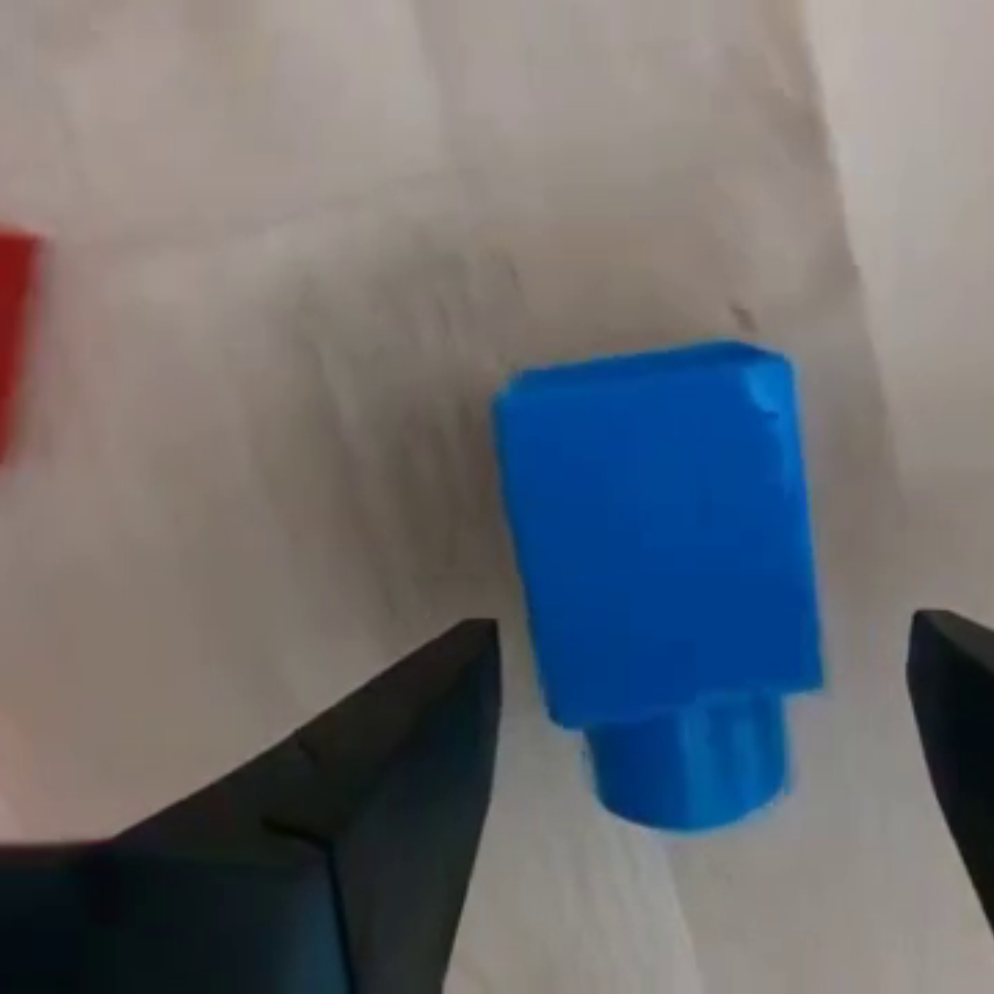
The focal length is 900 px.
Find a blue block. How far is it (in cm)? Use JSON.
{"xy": [658, 575], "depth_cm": 9.2}
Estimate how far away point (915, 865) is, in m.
0.14
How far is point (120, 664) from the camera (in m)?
0.13
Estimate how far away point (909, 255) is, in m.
0.12
